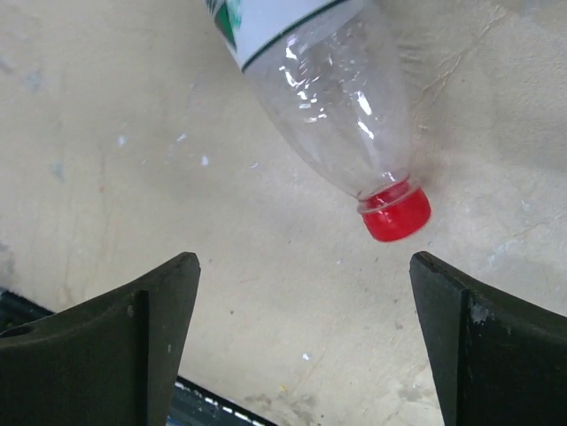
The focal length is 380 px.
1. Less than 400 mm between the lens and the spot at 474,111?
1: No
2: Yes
2
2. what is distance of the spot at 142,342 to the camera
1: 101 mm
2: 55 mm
1
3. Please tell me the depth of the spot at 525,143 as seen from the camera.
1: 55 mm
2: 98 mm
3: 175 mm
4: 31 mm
3
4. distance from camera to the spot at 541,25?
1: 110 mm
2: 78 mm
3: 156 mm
3
